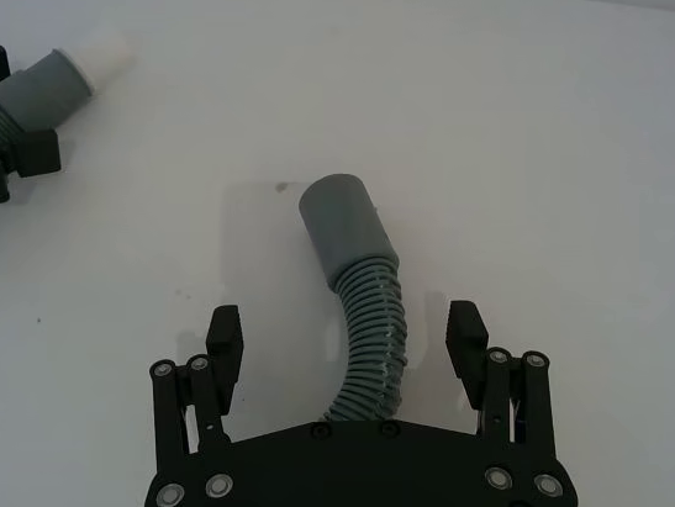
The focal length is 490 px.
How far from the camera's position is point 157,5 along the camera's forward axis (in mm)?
289

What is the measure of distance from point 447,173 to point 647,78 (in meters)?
0.13

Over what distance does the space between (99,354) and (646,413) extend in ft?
0.71

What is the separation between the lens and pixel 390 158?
0.24 meters

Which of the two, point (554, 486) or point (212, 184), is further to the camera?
point (212, 184)

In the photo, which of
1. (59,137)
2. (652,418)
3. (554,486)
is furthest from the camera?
(59,137)

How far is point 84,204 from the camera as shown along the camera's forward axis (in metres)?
0.23

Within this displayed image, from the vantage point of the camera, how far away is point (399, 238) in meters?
0.22

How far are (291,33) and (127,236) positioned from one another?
5.81 inches

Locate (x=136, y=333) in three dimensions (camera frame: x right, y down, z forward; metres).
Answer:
(-0.084, 0.033, 0.198)

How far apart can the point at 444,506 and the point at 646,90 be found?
25.1cm

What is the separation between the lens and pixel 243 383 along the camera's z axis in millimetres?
190

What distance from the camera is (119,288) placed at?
20.7 cm

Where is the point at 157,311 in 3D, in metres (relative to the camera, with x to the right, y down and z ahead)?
(-0.076, 0.025, 0.202)

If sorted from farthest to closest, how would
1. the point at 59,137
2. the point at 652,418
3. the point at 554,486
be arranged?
the point at 59,137 > the point at 652,418 > the point at 554,486

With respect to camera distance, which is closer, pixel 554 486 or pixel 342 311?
pixel 554 486

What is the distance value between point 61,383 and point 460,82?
0.777 feet

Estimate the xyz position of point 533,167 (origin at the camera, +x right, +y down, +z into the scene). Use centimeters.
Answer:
(9.4, -4.1, 23.4)

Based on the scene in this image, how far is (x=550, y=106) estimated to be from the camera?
25.1 cm

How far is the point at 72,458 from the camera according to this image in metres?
0.18

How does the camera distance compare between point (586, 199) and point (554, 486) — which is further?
point (586, 199)

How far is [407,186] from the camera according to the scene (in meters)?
0.23
